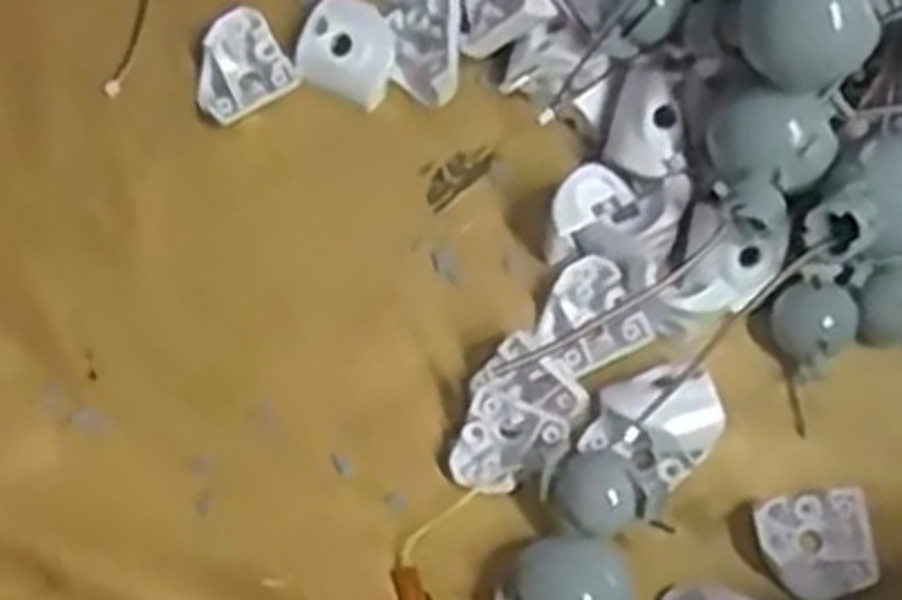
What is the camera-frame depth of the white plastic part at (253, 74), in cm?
44.4
